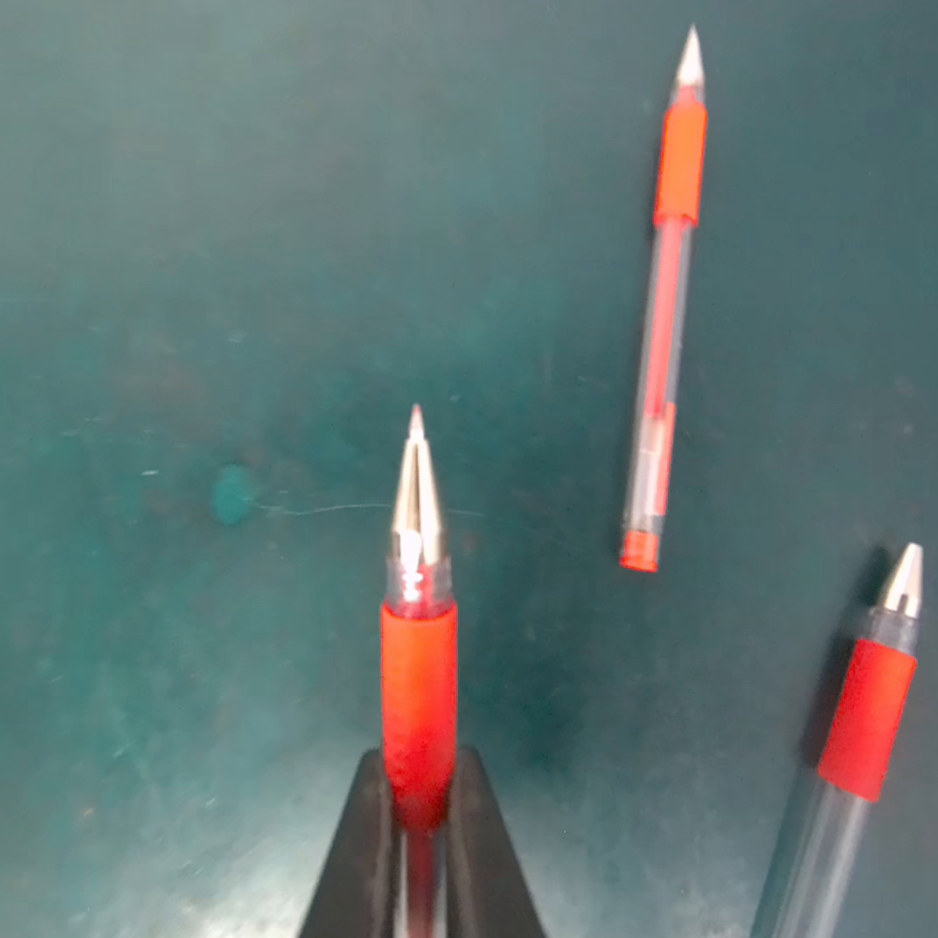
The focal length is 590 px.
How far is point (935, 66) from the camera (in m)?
0.160
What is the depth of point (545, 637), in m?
0.145
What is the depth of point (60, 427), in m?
0.177
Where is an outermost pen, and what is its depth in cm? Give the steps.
Pixel: (685, 117)
Edges: (641, 570), (694, 29)
Apparent size = √((694 - 641)² + (570 - 29)²) = 544 px
Real size ≈ 14.4 cm
Distance = focal length × real size / apparent size = 590 × 14.4 / 544 = 15.6 cm
